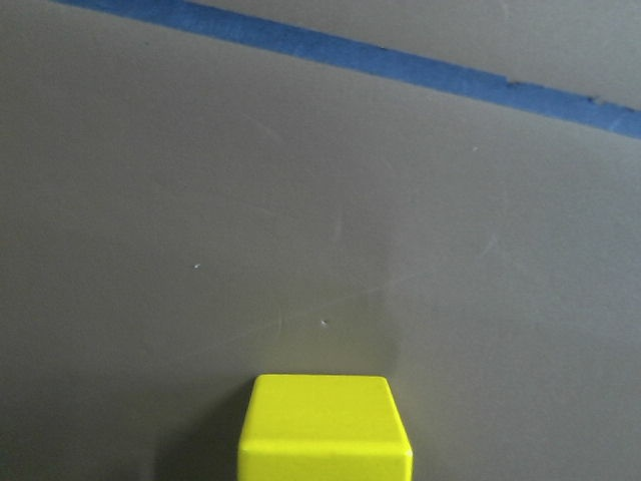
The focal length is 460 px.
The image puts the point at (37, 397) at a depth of 17.9 cm.
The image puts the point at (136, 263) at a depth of 17.2 cm.
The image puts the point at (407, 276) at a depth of 17.6 cm.
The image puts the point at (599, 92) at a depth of 16.7 cm.
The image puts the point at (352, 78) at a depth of 16.4 cm.
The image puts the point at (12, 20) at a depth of 15.8 cm.
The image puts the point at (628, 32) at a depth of 16.4 cm.
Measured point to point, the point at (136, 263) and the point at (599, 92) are 18.0 cm apart.
